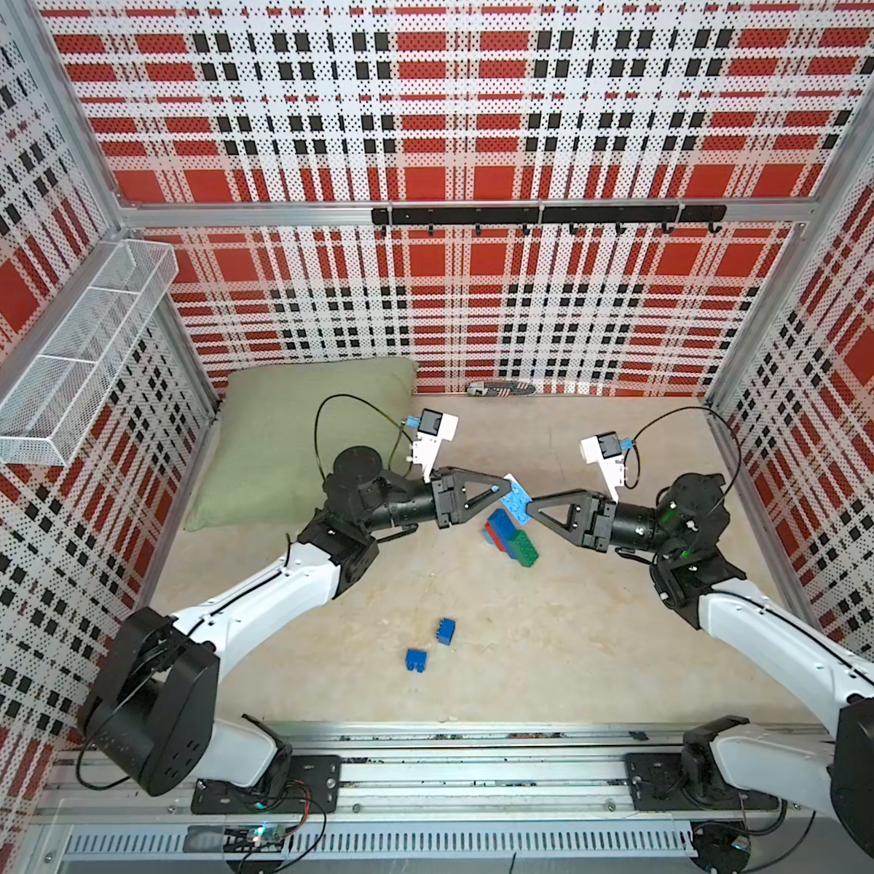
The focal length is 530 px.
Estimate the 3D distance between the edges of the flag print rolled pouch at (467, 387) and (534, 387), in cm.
15.7
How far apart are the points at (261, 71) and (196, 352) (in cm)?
58.3
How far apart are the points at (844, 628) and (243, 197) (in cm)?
124.5
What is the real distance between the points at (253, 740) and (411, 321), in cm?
81.5
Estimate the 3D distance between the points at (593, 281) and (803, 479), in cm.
54.0
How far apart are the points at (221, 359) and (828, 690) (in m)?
1.176
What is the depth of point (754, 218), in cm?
93.8
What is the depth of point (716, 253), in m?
1.004
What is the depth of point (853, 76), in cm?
78.2
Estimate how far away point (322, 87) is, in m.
0.782
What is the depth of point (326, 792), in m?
0.739
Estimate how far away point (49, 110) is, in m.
0.775
